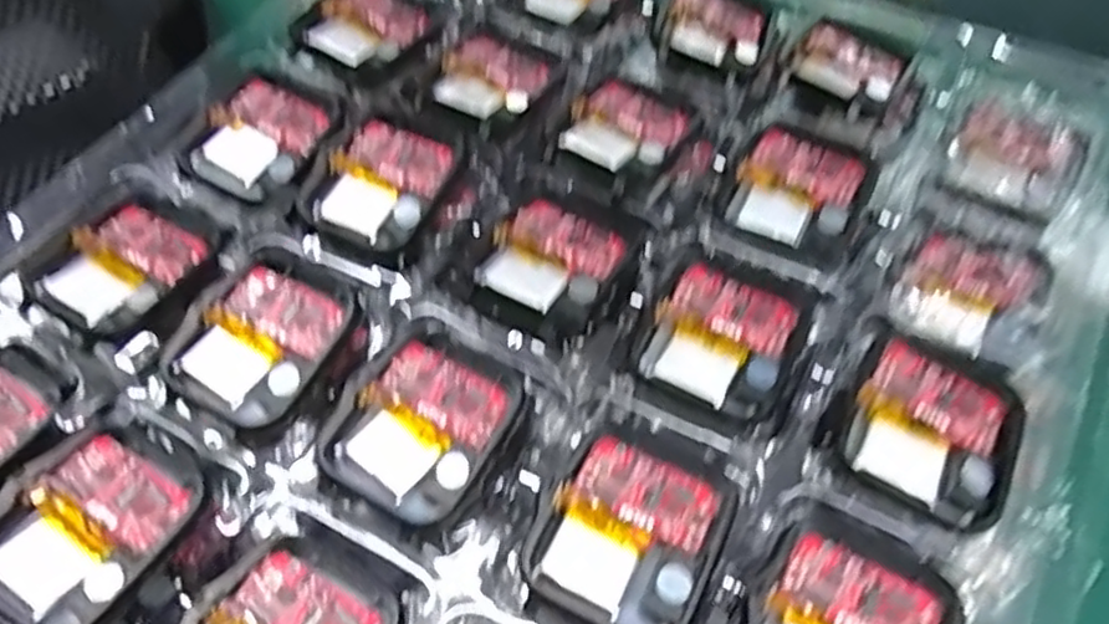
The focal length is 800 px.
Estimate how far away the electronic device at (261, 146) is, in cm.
23.6
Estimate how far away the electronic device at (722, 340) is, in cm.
19.6
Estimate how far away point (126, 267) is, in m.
0.211
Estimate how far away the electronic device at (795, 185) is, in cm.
22.3
